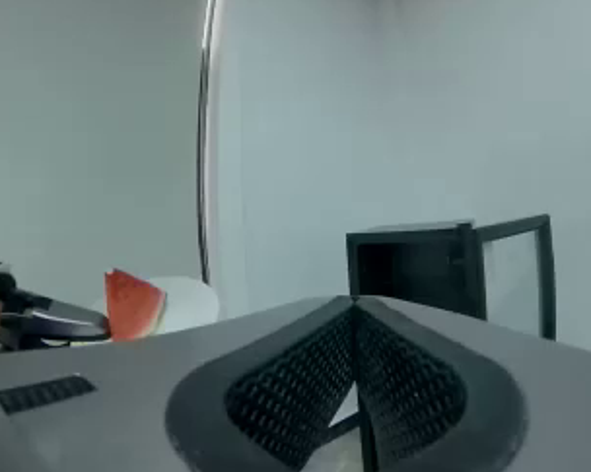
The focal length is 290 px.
Please report the distance between the lens and the fridge at column 432, row 265. In m, please.
The distance from the camera to the fridge at column 432, row 265 is 0.89 m.
Is the plate at column 179, row 302 out past 0.2 m from the camera? Write 1 for yes and 0 for no.
1
Determine whether point column 109, row 144 is positioned at a distance of less than 1.6 m from the camera. Write 1 for yes and 0 for no.
1
Compared with point column 566, row 94, is point column 366, row 4 closer to the camera? Write 1 for yes and 0 for no.
0
Assess if point column 366, row 107 is at a larger distance from the camera than point column 457, row 90. Write 1 for yes and 0 for no.
1
